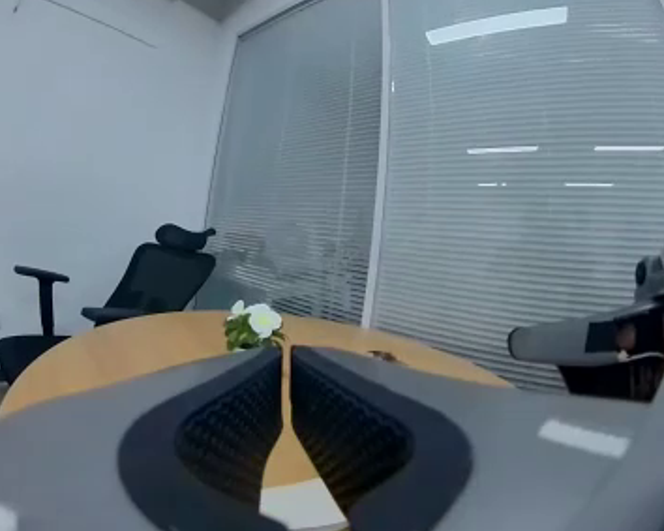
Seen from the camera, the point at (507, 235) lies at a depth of 82 centimeters.
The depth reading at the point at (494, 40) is 78 centimeters.
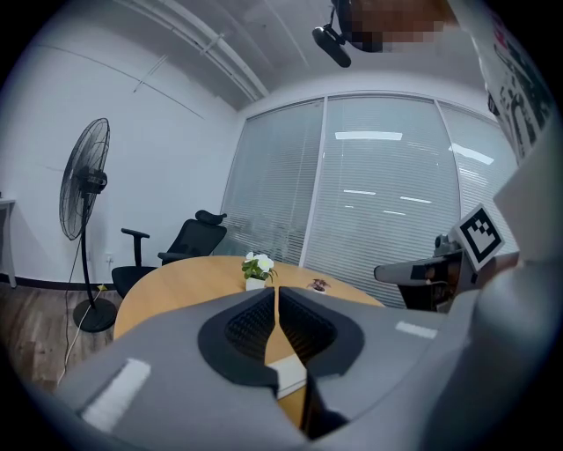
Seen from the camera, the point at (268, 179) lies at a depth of 126 centimeters.
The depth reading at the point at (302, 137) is 113 centimeters.
